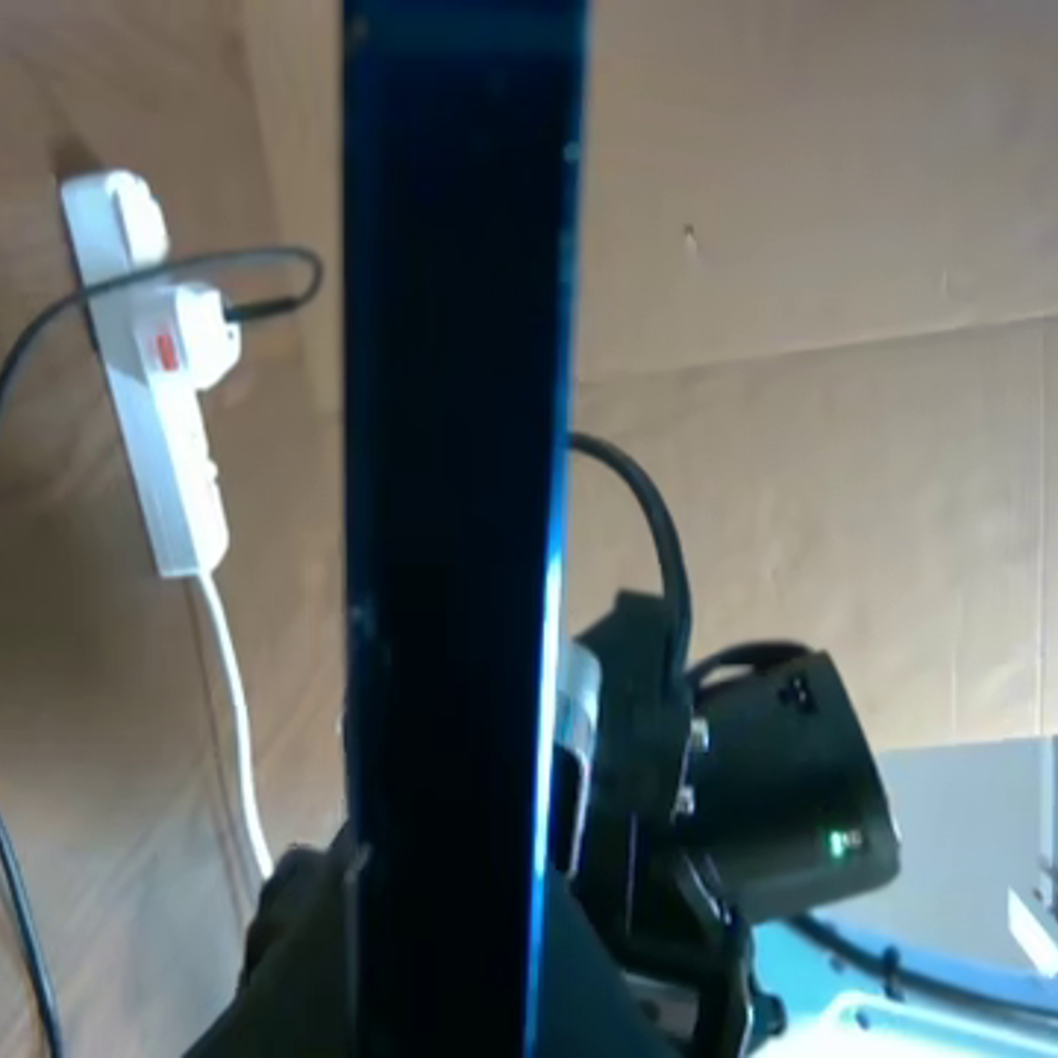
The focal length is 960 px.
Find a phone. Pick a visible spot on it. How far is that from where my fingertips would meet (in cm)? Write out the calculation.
Where the fingertips would meet: pixel (434, 867), depth: about 9.5 cm
Phone: pixel (454, 442), depth: about 5.2 cm
Ahead = object depth - fingertip depth = 5.2 - 9.5 = -4.3 cm
Right of the fingertips: about 0.2 cm
Down from the fingertips: about -3.8 cm
Total distance = sqrt(ahead^2 + right^2 + down^2) = sqrt((-4.3)^2 + 0.2^2 + (-3.8)^2) = 5.7 cm
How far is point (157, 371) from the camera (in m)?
0.460
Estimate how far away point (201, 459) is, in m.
0.517
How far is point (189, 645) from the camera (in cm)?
54.1
